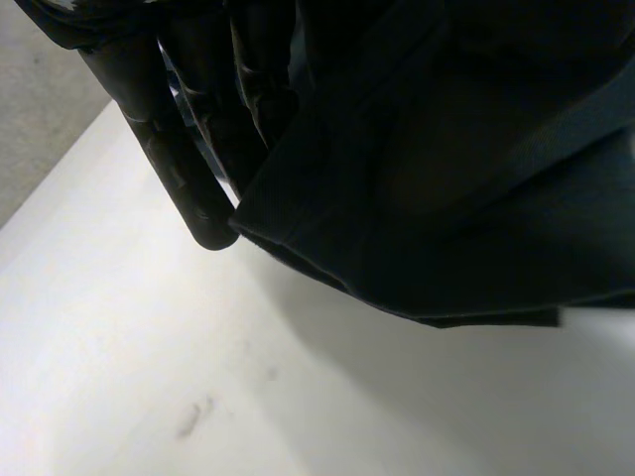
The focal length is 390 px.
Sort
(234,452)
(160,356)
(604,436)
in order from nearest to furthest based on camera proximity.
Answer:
(604,436), (234,452), (160,356)

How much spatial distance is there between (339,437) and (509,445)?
0.207ft

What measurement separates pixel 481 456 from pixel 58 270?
418mm

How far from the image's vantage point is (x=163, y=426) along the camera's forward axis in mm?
209

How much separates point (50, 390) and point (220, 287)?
0.17 m

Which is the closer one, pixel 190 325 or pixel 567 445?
pixel 567 445

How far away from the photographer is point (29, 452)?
26.3cm

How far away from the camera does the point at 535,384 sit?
137mm

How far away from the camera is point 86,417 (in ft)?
0.82

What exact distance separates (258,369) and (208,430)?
39 mm

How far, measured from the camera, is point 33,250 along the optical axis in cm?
47.0

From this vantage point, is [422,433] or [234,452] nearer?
[422,433]

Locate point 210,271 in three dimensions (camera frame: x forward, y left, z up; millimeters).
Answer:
(255, 70, -20)

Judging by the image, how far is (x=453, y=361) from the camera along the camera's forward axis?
153 mm

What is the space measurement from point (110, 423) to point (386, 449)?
17.6 centimetres

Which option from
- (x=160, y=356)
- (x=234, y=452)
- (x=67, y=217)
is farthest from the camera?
(x=67, y=217)

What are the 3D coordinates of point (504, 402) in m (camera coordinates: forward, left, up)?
(0.139, -0.067, -0.058)

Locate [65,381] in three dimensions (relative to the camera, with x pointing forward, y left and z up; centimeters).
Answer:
(28.4, 18.5, -10.3)

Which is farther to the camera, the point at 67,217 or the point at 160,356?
the point at 67,217

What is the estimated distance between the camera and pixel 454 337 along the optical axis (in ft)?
0.51

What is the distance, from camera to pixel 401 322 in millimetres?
170

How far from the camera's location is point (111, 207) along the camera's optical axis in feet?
1.30

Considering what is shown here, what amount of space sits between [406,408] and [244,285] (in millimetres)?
118
